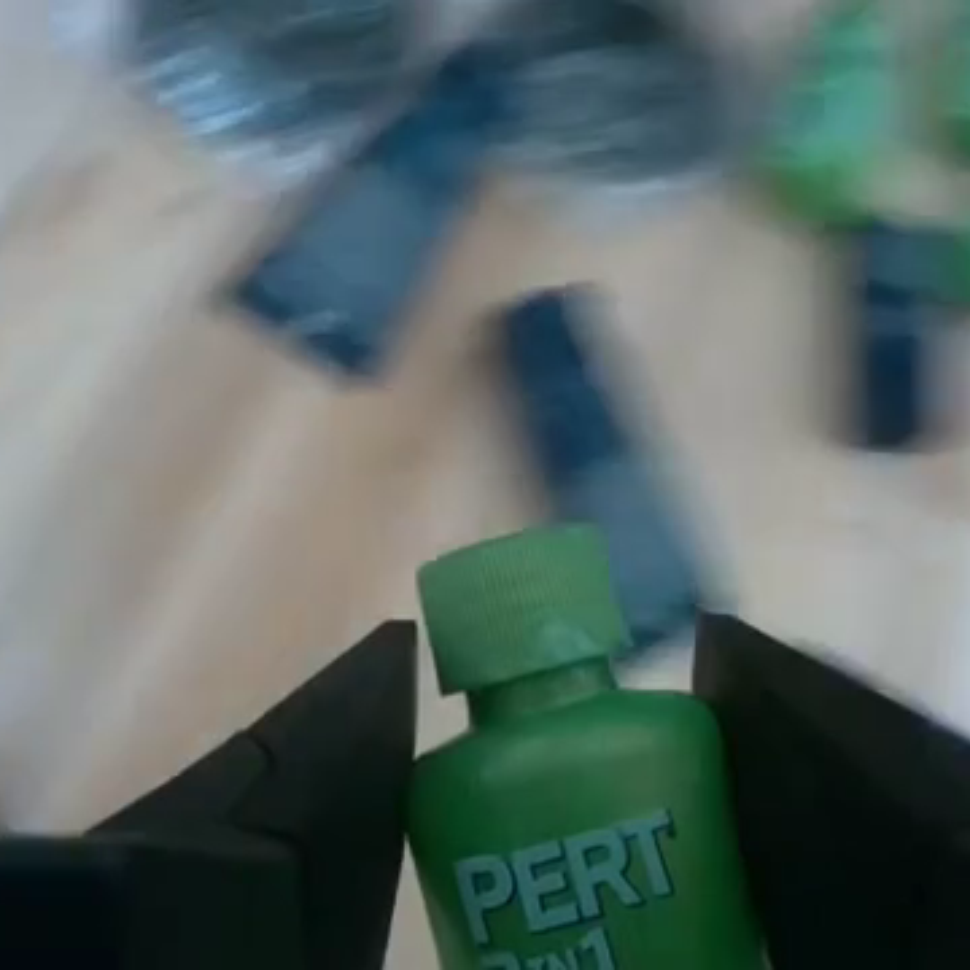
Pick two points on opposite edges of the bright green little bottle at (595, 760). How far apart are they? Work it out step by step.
Physical span ≈ 3.2 cm
Edges: (409, 801), (717, 734)
Span in pixels = √((717 − 409)² + (801 − 734)²) = 315 px
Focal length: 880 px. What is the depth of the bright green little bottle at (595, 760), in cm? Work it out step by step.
Distance = focal length × physical span ÷ span in pixels = 880 × 3.2 ÷ 315 = 8.9 cm
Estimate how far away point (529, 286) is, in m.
0.27
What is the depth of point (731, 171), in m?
0.32
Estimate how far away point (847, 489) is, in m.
0.29
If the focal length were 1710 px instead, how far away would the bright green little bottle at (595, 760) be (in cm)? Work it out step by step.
Distance = focal length × physical span ÷ span in pixels = 1710 × 3.2 ÷ 315 = 17.4 cm
